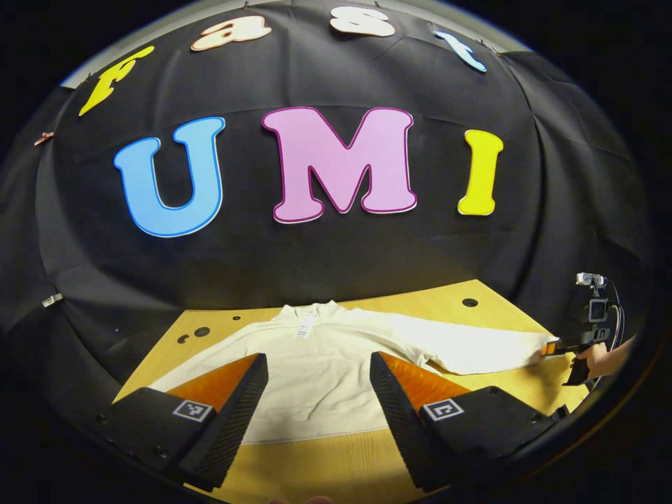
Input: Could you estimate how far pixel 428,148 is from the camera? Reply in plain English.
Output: It's about 47.4cm away.
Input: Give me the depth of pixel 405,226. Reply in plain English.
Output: It's roughly 57.1cm from the lens.
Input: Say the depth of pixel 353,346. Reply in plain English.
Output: Roughly 50.4cm from the viewpoint.
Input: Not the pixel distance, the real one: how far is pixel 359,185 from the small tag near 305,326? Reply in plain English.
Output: I get 44.5cm.
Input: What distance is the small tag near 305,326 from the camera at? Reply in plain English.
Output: Depth: 59.2cm.
